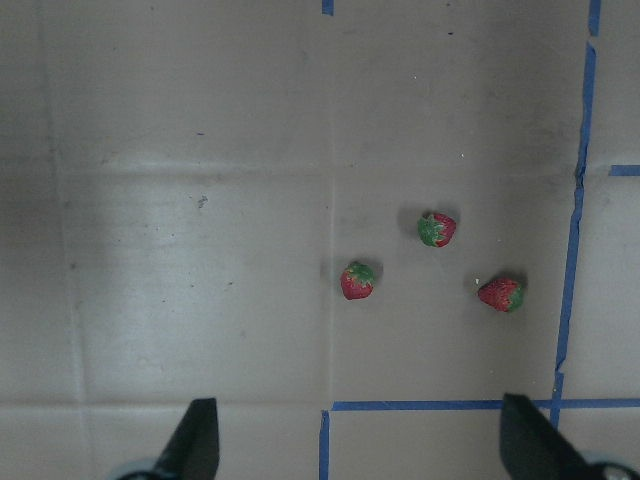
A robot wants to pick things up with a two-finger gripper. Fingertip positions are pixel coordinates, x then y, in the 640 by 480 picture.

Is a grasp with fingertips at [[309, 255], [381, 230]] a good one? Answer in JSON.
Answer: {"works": false, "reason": "misses"}

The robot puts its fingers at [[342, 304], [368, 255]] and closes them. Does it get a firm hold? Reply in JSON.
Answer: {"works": true}

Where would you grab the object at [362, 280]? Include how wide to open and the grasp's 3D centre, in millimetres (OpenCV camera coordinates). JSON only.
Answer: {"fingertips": [[330, 286], [382, 269]], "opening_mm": 53, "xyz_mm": [29, 39, 442]}

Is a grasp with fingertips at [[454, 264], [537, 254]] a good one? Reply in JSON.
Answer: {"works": false, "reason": "misses"}

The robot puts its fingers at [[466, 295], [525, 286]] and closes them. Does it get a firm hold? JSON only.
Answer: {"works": true}

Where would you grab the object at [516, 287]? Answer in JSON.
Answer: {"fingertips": [[479, 311], [515, 267]]}

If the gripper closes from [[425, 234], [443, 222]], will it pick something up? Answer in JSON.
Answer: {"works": false, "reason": "too_narrow"}

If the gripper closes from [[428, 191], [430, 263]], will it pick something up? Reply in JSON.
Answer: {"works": true}

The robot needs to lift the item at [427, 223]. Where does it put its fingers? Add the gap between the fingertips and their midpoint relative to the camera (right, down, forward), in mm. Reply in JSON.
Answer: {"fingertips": [[418, 252], [449, 205]], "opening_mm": 53, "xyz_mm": [101, -8, 434]}

